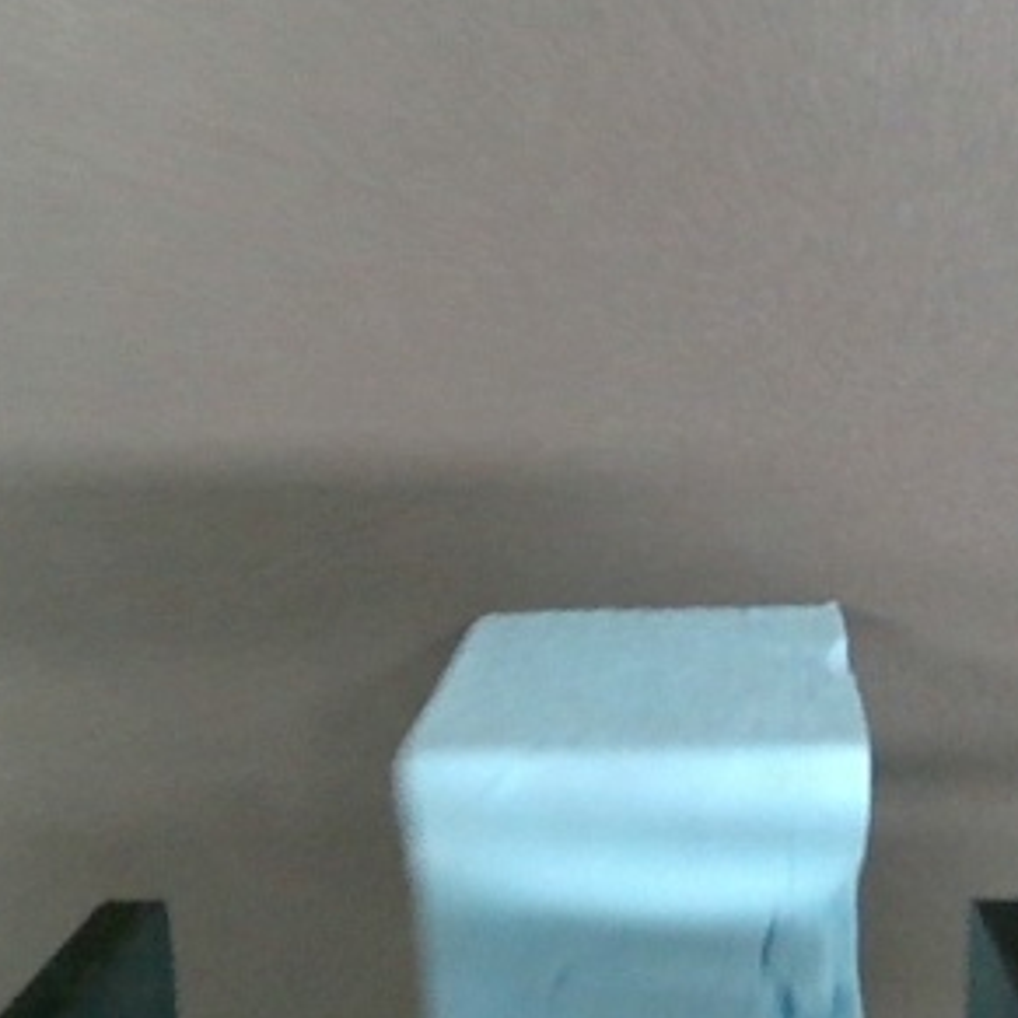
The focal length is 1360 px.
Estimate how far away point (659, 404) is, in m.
0.216
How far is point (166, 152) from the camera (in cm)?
21.3
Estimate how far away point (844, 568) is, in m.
0.219
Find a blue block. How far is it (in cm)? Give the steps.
Location: (634, 788)
Opposite edges: (422, 913), (856, 909)
Size in pixels = √((856 − 422)² + (913 − 909)²) = 434 px
Actual size ≈ 5.1 cm
Distance = focal length × actual size ÷ size in pixels = 1360 × 5.1 ÷ 434 = 16.0 cm
